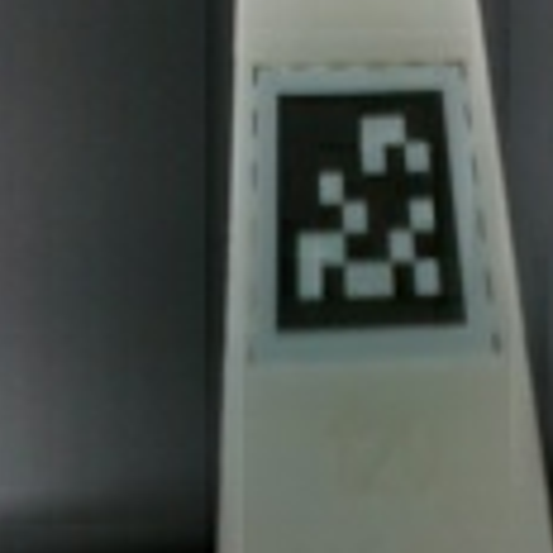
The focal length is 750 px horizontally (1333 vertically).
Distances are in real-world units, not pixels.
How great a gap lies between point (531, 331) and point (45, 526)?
247 millimetres

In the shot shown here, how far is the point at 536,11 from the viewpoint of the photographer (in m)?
0.243

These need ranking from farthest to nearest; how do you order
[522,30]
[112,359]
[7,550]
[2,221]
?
[7,550] → [112,359] → [2,221] → [522,30]

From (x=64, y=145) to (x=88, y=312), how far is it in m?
0.056

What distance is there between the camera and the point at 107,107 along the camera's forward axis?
0.261 meters

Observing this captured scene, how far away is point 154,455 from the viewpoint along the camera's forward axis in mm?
366

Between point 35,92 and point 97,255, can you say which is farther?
point 97,255

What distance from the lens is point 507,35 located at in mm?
248

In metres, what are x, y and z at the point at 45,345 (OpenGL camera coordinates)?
(-0.097, -0.016, -0.324)

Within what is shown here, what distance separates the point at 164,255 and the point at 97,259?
2.6 centimetres

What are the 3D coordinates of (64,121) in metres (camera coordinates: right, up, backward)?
(-0.072, 0.030, -0.264)

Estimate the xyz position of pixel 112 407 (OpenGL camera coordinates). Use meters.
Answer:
(-0.074, -0.033, -0.346)

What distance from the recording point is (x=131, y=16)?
24.3 cm

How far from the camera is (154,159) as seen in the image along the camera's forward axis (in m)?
0.273

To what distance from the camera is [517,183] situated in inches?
11.08

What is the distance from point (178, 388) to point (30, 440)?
2.87 inches

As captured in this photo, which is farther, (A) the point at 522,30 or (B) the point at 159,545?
(B) the point at 159,545

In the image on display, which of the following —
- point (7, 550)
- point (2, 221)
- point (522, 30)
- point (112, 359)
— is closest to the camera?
point (522, 30)

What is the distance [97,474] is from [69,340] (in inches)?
2.50

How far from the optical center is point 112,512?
39.0 cm

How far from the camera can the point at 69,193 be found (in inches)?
11.04

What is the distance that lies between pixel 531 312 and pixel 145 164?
0.167 metres

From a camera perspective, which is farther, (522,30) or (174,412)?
(174,412)
